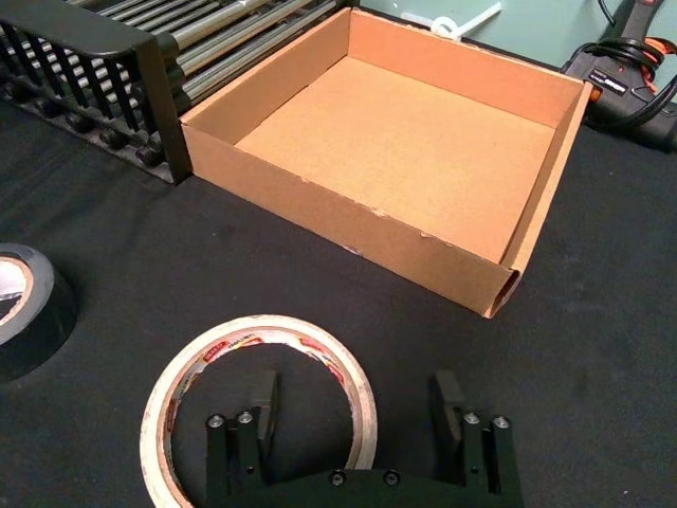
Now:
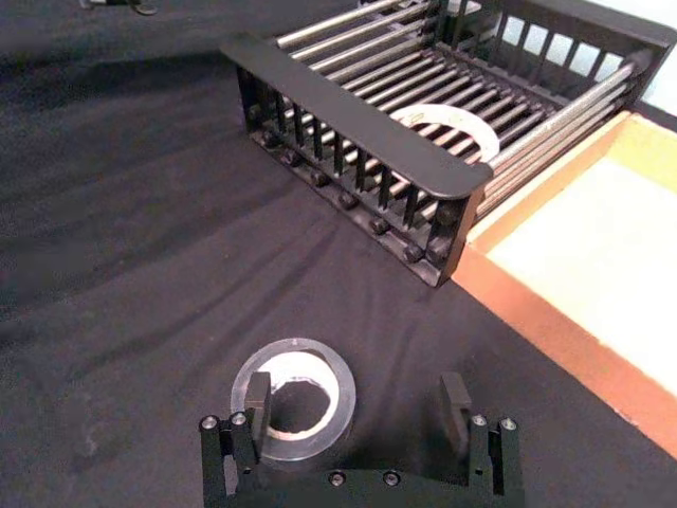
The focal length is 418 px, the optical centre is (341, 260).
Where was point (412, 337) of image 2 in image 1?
[147, 230]
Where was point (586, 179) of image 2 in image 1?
[330, 74]
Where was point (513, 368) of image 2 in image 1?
[251, 235]
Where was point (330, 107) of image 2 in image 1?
out of view
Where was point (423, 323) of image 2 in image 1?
[161, 216]
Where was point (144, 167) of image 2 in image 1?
out of view
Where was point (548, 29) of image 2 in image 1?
out of view
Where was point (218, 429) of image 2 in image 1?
on the gripper
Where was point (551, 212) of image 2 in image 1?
[296, 104]
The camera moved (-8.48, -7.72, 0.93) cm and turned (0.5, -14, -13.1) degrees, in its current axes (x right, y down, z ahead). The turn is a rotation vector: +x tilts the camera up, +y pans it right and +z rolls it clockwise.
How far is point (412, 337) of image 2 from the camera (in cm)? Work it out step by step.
Same point in image 1: (147, 230)
Lens distortion: small
With the camera's turn undone = (147, 230) rotated by (-0.5, 14, 13.1) degrees = (270, 207)
Parallax in x = 270 - 412 = -142 px
Pixels from centre = 270 - 341 = -71 px
Depth = (focal length * move right - pixels from centre * move ahead) / parallax = (418 * (-8.48) - (-71) * 0.93) / (-142) = (-3544.64 - (-66.03)) / (-142) = -3478.61 / (-142) = 24.5 cm
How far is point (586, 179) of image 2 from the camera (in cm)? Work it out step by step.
Same point in image 1: (330, 74)
Lens distortion: small
With the camera's turn undone = (330, 74) rotated by (-0.5, 14, 13.1) degrees = (477, 86)
Parallax in x = 477 - 586 = -109 px
Pixels from centre = 477 - 341 = 136 px
Depth = (focal length * move right - pixels from centre * move ahead) / parallax = (418 * (-8.48) - 136 * 0.93) / (-109) = (-3544.64 - 126.48) / (-109) = -3671.12 / (-109) = 33.7 cm
